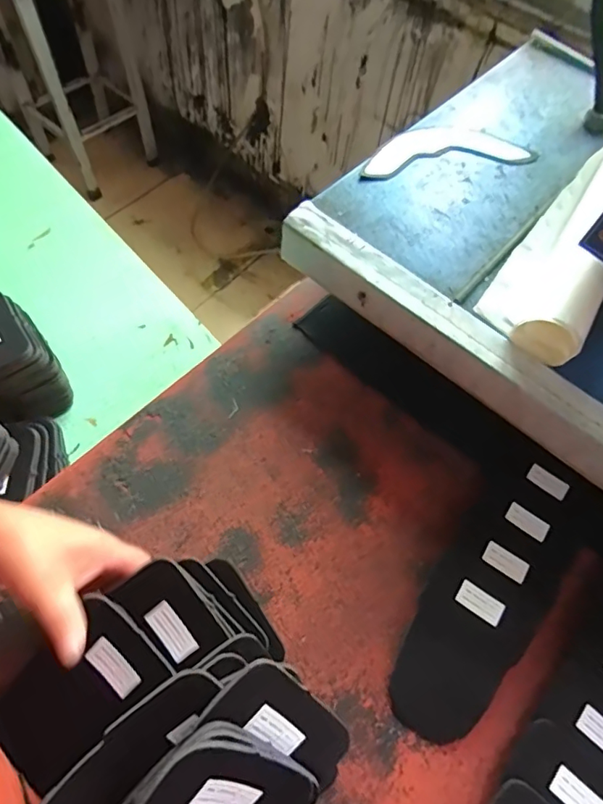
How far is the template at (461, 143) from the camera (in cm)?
55.6
